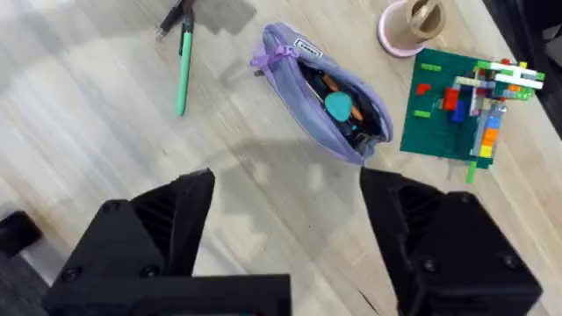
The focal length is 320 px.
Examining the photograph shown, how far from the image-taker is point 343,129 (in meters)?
0.456

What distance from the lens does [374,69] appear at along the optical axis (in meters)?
0.484

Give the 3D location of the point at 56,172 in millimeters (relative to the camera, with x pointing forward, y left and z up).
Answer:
(439, 313, -26)

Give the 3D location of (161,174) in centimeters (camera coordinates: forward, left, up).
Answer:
(45.7, 17.6, -3.0)

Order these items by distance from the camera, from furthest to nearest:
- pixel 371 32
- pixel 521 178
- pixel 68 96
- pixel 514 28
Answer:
pixel 514 28
pixel 521 178
pixel 371 32
pixel 68 96

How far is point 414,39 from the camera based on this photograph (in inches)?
16.93

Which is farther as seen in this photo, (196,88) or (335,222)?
(335,222)

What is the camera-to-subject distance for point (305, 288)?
19.60 inches

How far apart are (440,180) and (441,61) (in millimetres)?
186

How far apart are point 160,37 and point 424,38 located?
355 mm

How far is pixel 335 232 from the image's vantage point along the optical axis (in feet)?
1.630

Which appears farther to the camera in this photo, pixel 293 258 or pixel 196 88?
pixel 293 258

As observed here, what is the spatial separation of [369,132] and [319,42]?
151mm

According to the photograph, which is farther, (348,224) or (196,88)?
(348,224)

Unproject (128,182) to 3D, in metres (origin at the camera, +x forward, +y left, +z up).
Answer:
(0.452, 0.220, -0.040)

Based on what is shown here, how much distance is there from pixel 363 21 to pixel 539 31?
50.79 inches

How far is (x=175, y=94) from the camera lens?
45.1 cm

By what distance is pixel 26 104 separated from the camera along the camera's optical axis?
1.402 ft

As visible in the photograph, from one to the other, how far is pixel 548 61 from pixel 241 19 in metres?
1.576

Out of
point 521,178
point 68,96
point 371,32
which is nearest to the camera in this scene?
point 68,96

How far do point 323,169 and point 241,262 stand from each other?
0.611 ft

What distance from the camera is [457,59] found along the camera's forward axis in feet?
1.624

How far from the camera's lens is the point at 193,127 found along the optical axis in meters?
0.457
